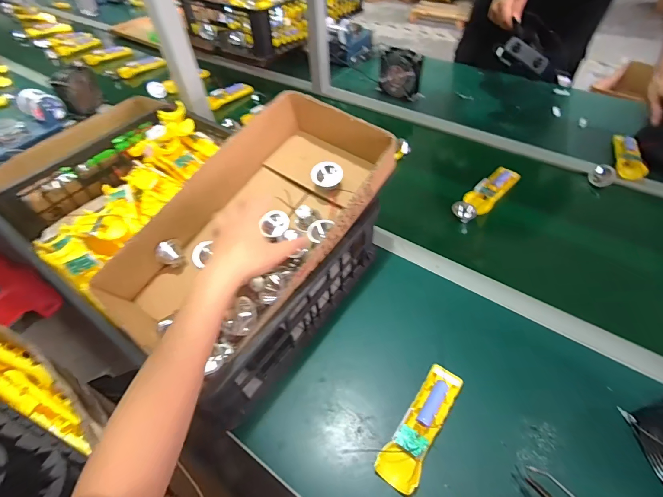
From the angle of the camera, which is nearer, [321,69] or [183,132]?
[183,132]

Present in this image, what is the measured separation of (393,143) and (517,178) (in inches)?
16.20

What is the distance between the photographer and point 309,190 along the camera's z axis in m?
0.574

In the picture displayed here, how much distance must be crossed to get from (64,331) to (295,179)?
48.91 inches

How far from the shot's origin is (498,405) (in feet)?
1.519

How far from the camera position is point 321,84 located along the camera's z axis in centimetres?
105.6

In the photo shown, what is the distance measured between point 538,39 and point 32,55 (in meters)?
2.644

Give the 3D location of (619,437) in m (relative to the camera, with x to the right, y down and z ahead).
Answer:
(0.365, 0.239, 0.435)

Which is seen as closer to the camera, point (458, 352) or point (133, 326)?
point (133, 326)

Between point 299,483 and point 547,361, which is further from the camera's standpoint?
point 547,361

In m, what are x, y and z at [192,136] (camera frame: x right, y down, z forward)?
(-0.295, -0.238, 0.731)

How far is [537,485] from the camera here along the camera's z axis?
37.7 cm

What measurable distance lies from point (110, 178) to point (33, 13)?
1630mm

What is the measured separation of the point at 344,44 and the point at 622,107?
0.794 metres

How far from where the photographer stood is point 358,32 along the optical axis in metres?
1.213

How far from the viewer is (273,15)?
1070mm

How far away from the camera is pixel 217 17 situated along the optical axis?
3.573ft

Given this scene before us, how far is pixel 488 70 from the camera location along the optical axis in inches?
43.86

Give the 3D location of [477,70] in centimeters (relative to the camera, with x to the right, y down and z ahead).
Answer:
(50.0, -61.0, 117.7)

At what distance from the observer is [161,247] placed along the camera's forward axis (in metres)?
0.503

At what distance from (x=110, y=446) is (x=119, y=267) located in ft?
0.865

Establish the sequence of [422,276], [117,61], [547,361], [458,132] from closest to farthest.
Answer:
[547,361] → [422,276] → [458,132] → [117,61]

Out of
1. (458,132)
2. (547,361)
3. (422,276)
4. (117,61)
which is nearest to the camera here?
(547,361)
